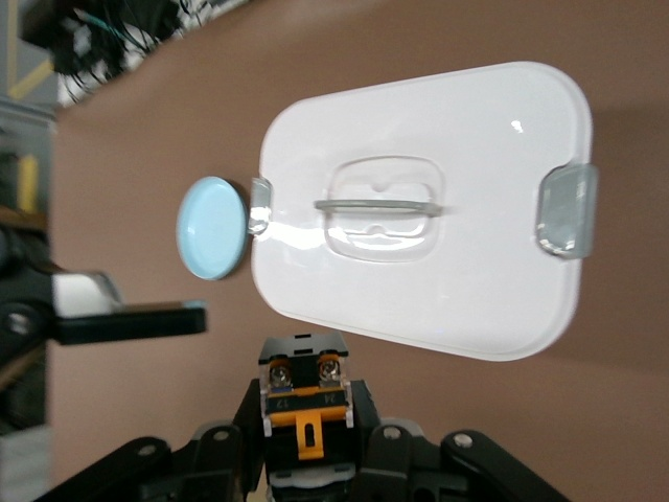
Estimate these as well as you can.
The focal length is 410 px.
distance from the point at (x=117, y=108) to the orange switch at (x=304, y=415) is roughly 107.7 cm
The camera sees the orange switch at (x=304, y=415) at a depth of 12.1 cm.
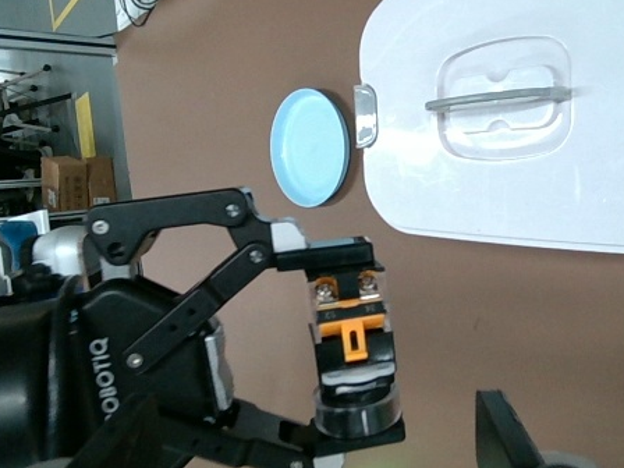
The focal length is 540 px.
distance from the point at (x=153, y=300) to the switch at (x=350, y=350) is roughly 7.7 cm
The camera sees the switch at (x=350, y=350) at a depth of 20.1 cm.
